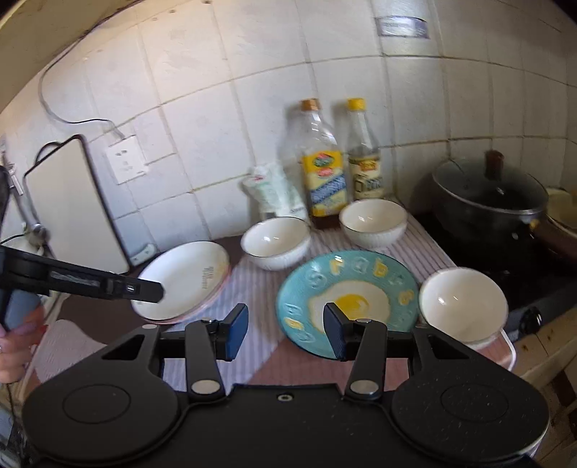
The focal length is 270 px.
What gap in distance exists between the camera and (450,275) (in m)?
0.30

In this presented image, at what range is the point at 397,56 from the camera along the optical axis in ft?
1.32

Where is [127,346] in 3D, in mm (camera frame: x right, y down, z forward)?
(-52, 33, 73)

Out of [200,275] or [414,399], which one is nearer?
[414,399]

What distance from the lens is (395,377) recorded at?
0.26 meters

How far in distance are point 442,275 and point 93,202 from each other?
2.272ft

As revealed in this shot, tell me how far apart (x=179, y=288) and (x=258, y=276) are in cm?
15.3

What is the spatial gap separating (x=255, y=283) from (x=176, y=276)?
170 mm

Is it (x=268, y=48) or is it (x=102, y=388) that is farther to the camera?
(x=268, y=48)

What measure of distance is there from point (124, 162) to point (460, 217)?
0.67 metres

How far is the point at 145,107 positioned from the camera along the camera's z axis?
1.424 ft

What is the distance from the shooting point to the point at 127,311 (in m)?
0.47

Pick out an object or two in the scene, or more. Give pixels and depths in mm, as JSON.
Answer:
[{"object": "plates", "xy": [186, 279], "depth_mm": 486}, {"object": "white cutting board", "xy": [72, 202], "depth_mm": 490}, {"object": "bottles", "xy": [366, 171], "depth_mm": 483}]

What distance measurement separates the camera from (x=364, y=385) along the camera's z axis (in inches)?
2.22

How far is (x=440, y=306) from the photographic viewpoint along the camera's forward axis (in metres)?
0.30

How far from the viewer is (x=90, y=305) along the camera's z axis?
1.680ft

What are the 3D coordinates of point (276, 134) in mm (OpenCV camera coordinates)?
(-17, -226, 500)

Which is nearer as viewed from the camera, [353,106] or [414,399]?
[414,399]
